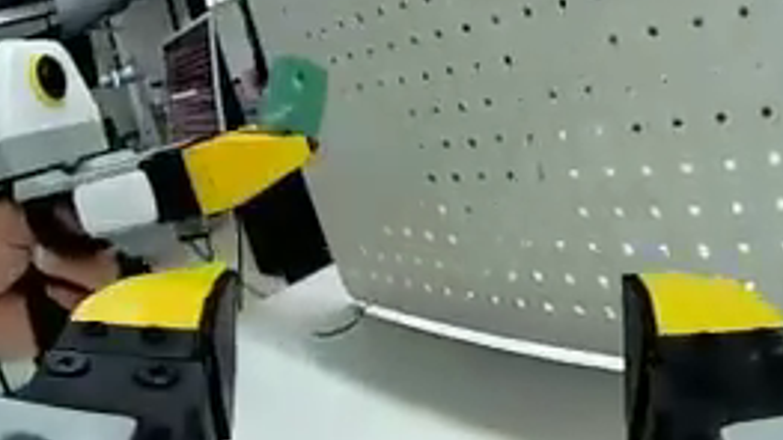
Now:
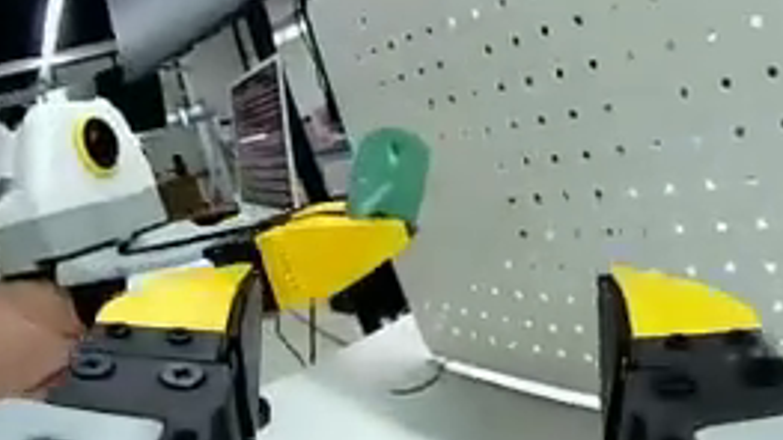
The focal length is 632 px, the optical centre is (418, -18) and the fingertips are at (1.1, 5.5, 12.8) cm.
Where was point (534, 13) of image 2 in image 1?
out of view
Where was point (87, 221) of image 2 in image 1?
[41, 145]
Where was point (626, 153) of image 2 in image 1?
[524, 101]
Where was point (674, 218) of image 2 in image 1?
[568, 163]
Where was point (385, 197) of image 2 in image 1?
[289, 115]
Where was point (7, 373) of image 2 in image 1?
out of view
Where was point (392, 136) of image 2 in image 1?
[299, 65]
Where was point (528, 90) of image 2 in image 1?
[437, 43]
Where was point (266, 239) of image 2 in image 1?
[192, 152]
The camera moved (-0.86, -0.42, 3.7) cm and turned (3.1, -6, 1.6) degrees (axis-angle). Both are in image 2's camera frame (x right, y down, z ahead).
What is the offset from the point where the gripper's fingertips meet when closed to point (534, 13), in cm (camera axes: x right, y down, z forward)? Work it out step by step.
In image 1: out of view, so can't triangulate
Depth ~ 36.7 cm
Right of the camera = (x - centre x) * depth / focal length = (534 - 418) * 36.7 / 632 = 6.7 cm
Down from the camera = (y - centre y) * depth / focal length = (13 - (-18)) * 36.7 / 632 = 1.8 cm
From the fingertips = (right, down, depth) - fingertips = (6.7, 1.8, 36.7) - (1.1, 5.5, 12.8) = (5.6, -3.7, 23.9) cm
Between the fingers? no
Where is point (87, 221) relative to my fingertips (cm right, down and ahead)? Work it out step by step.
In image 1: (41, 145)
Lens distortion: too large to triangulate
Depth ~ 21.3 cm
Right of the camera ~ -13.1 cm
Down from the camera ~ 9.5 cm
From the fingertips = (right, down, depth) - fingertips = (-13.1, 9.5, 21.3) - (1.1, 5.5, 12.8) = (-14.2, 4.0, 8.5) cm
Between the fingers? no
